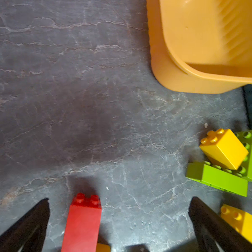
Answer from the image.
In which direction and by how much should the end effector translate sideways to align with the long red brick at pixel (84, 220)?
It's 33 mm to the left.
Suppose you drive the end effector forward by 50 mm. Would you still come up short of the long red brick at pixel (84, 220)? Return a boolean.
false
